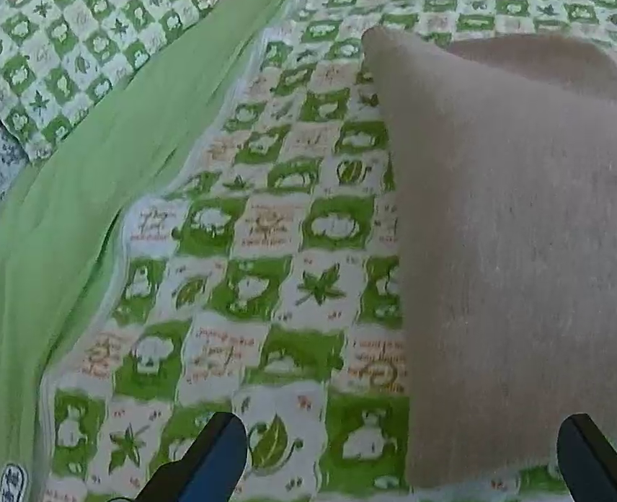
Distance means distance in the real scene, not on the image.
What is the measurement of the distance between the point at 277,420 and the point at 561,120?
0.19 m

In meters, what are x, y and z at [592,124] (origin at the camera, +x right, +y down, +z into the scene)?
(0.136, -0.067, 0.182)

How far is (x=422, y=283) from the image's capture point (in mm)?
159

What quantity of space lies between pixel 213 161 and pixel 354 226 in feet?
0.48

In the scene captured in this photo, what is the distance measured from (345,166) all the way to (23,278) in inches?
10.02

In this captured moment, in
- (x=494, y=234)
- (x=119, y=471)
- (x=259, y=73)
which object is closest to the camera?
(x=494, y=234)

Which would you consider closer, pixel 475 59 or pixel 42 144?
pixel 475 59

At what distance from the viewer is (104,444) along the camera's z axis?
0.19 metres

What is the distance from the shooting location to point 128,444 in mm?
188

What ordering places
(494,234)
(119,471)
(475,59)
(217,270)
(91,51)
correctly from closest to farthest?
(494,234) < (119,471) < (217,270) < (475,59) < (91,51)

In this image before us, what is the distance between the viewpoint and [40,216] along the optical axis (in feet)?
1.14

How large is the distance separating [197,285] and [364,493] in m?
0.15

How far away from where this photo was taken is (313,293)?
0.23m

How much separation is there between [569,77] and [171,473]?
0.29 metres

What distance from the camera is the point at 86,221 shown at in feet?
1.04

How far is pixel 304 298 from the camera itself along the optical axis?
22.5 centimetres

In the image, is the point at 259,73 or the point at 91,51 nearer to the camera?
the point at 259,73

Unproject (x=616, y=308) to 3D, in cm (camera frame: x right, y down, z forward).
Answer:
(11.0, 1.9, 13.1)

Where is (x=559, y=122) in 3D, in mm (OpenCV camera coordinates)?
(118, -66, 185)

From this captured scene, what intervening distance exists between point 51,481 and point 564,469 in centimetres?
23.2

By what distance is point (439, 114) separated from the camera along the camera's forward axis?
200 mm

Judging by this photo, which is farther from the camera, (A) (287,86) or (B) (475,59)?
(A) (287,86)

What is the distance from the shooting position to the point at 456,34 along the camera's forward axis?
0.38 m
